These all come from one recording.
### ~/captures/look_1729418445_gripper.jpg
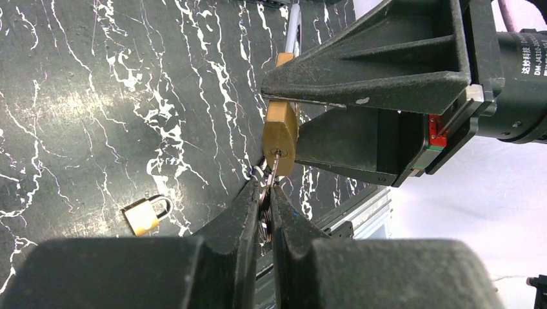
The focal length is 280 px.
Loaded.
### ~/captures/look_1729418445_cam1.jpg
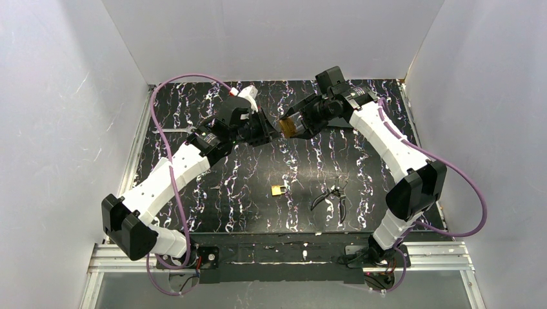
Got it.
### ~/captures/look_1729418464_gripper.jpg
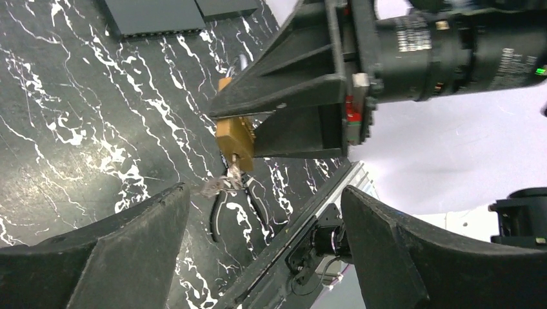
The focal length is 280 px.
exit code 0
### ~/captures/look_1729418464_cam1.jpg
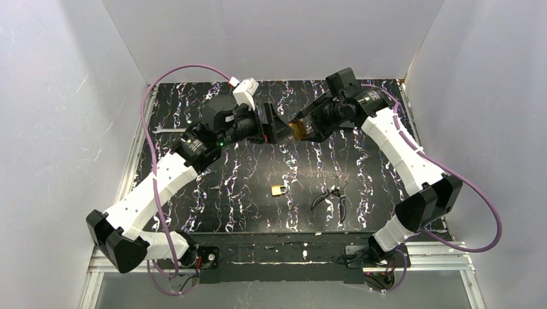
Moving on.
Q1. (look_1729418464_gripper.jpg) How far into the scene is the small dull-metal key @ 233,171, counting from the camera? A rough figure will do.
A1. 20 centimeters

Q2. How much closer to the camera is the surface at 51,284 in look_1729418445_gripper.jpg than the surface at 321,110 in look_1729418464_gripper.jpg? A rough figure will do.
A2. 19 centimeters

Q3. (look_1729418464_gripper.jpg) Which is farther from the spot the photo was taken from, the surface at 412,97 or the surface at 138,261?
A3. the surface at 412,97

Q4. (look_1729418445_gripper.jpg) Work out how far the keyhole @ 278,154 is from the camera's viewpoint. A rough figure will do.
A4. 15 centimeters

